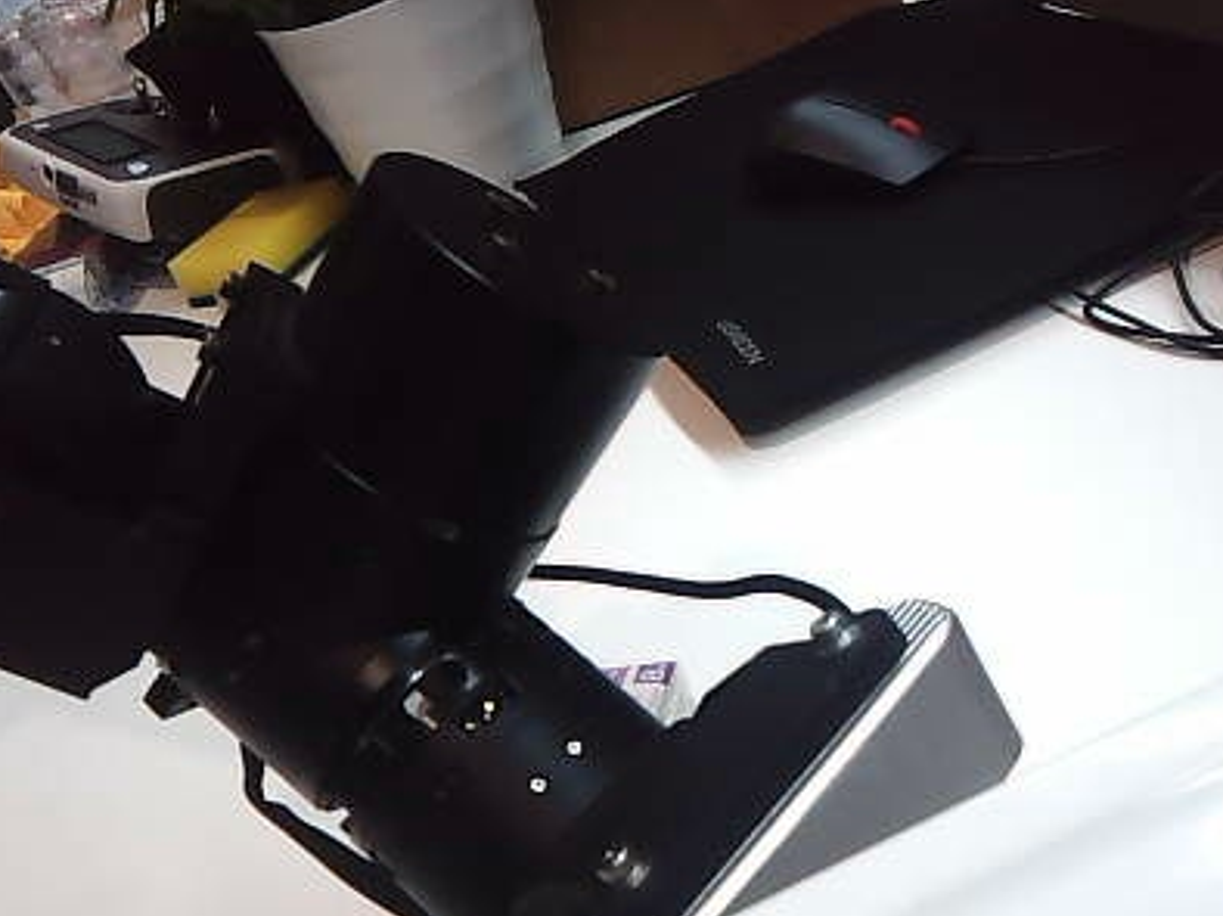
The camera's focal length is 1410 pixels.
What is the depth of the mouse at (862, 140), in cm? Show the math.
Physical size ≈ 9.3 cm
Edge pixels: (766, 133), (958, 148)
Apparent size = √((958 − 766)² + (148 − 133)²) = 193 px
Distance from the camera = focal length × physical size / apparent size = 1410 × 9.3 / 193 = 67.9 cm
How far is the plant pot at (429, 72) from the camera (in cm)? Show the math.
Physical size ≈ 13.6 cm
Edge pixels: (325, 131), (541, 46)
Apparent size = √((541 − 325)² + (131 − 46)²) = 232 px
Distance from the camera = focal length × physical size / apparent size = 1410 × 13.6 / 232 = 82.7 cm
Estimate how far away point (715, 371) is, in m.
0.56
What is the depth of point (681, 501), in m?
0.53
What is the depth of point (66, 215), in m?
1.04
